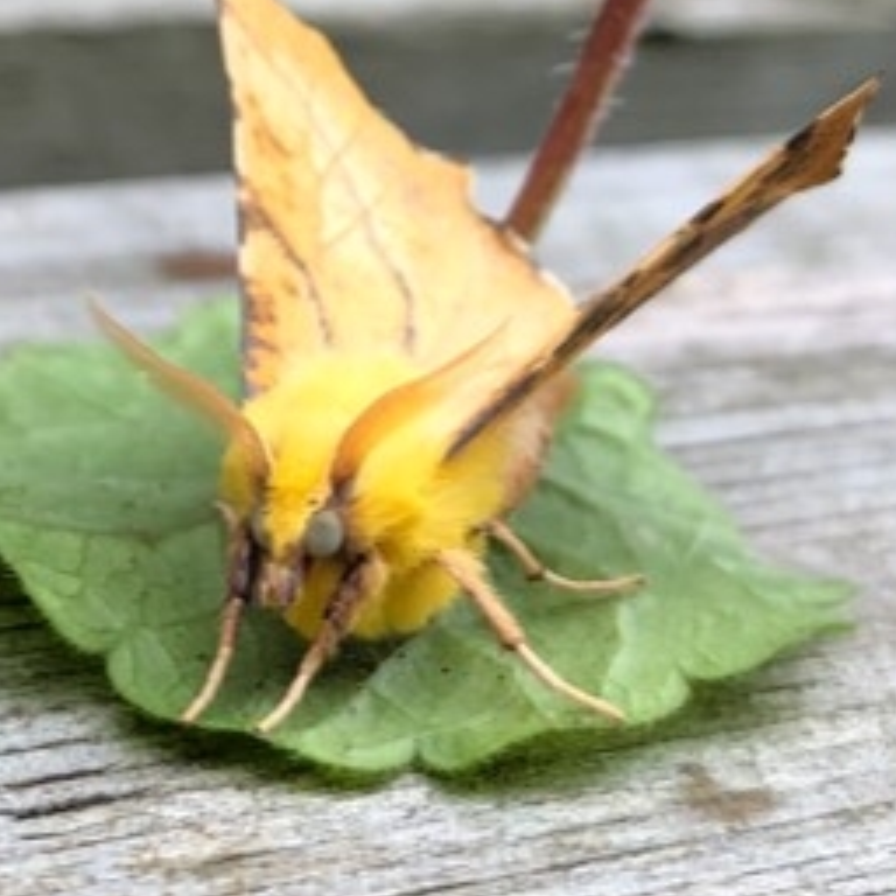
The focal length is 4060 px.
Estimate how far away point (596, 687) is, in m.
0.161
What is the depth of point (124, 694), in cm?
15.7
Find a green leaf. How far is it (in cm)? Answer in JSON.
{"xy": [376, 705], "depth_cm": 15.9}
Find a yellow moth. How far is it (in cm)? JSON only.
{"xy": [393, 351], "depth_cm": 16.7}
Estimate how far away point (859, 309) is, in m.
0.204
